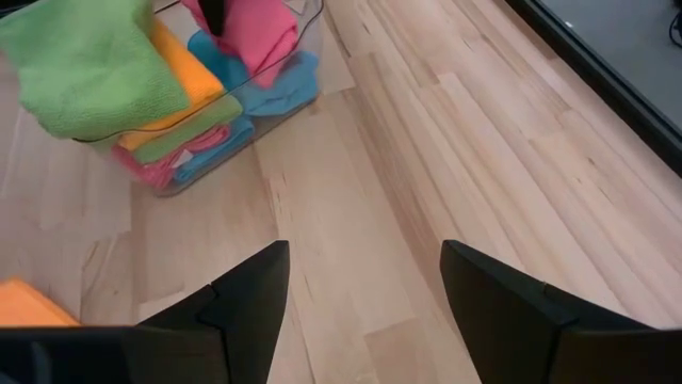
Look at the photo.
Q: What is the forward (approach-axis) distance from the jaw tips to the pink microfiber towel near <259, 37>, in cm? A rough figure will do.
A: 27
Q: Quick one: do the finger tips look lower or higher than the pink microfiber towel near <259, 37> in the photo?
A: lower
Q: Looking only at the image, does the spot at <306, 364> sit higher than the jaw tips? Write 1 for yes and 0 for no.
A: 0
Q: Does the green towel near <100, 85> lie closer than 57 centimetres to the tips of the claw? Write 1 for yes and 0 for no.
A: 1
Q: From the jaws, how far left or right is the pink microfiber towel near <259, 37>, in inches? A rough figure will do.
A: left: 3
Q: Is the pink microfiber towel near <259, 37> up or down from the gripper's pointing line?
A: up
